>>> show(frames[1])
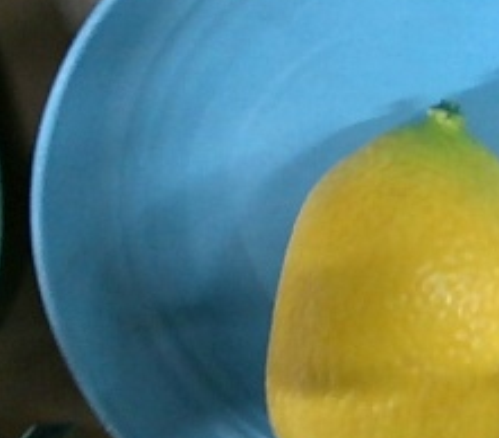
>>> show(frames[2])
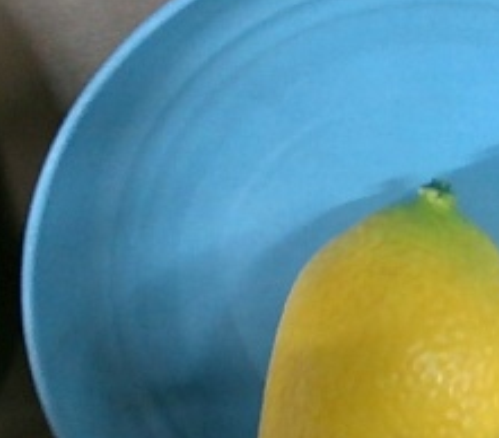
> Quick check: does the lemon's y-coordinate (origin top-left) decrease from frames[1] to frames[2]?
No.
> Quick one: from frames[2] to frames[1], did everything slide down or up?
Up.
